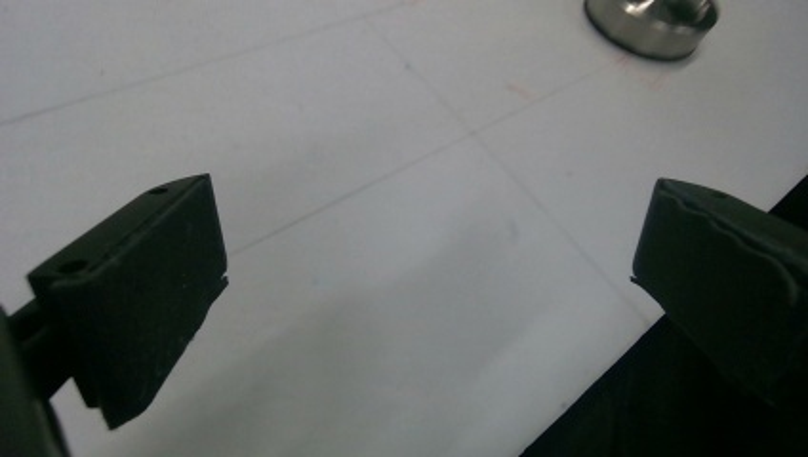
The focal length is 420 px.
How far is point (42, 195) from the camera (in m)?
0.142
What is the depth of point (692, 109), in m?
0.226
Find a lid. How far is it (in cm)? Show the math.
Location: (652, 23)
Opposite edges: (599, 30), (707, 30)
Size in pixels = 707 - 599 = 108 px
True size ≈ 5.8 cm
Distance from the camera = focal length · true size / size in pixels = 420 · 5.8 / 108 = 22.6 cm
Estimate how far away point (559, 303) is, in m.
0.154
